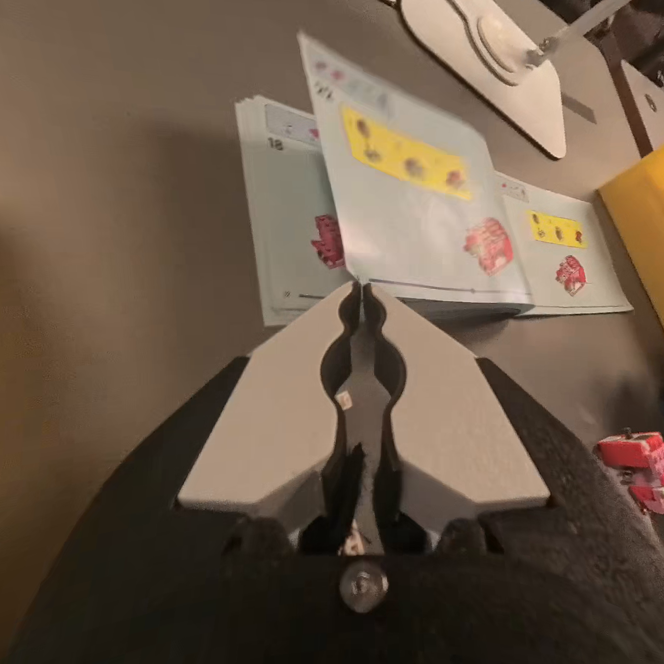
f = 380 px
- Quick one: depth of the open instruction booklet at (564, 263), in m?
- 0.33 m.
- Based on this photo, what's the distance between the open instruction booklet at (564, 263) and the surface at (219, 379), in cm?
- 35 cm.
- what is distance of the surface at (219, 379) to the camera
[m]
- 0.09 m.
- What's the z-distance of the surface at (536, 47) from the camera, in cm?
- 42 cm.
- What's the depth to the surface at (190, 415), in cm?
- 8 cm.
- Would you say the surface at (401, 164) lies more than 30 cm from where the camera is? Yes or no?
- No.
